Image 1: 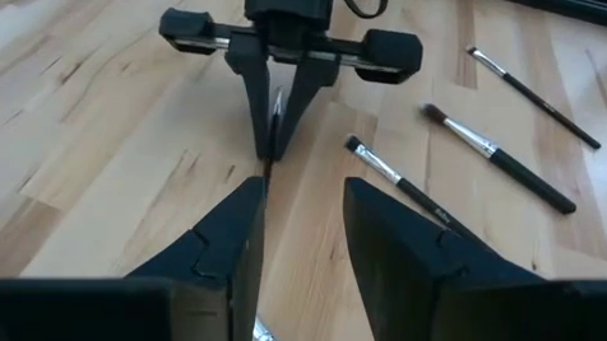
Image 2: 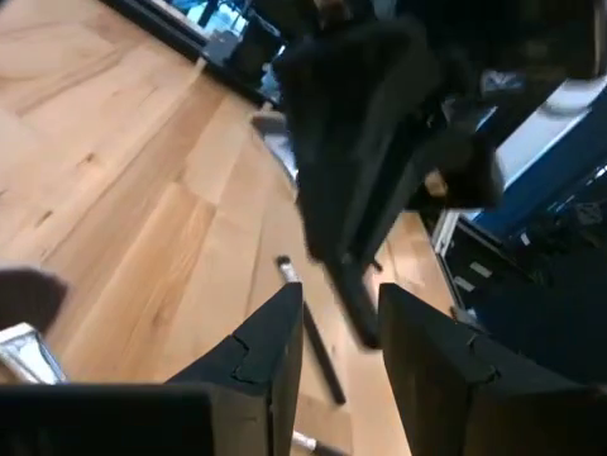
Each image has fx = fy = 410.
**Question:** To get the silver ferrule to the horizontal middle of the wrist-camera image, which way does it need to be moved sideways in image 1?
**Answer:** left

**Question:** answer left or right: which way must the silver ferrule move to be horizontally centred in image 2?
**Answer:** right

